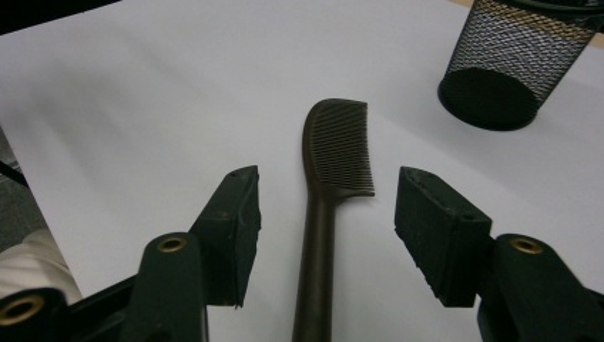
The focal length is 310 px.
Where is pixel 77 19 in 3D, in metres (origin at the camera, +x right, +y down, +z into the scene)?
(-0.280, -0.191, 0.385)

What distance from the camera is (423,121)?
26.1cm

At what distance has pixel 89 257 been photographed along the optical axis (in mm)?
190

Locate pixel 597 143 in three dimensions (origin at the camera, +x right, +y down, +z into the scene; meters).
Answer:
(0.234, -0.022, 0.242)

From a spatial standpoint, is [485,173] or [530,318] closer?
[530,318]

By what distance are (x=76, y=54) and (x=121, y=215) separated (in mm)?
236

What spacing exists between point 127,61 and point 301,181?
0.242 m

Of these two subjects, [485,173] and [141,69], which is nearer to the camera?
[485,173]

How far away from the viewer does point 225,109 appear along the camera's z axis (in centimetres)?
27.5

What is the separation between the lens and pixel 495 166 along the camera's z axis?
0.230 meters

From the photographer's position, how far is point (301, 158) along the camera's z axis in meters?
0.237

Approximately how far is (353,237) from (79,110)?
26.5 centimetres

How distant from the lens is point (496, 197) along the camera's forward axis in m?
0.213

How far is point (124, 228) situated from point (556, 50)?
0.312 metres

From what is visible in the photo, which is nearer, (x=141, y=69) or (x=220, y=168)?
(x=220, y=168)

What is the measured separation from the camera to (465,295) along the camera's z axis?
2.90 inches

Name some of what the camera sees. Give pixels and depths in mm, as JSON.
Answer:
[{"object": "comb", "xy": [338, 143], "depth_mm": 243}]

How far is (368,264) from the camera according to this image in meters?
0.185
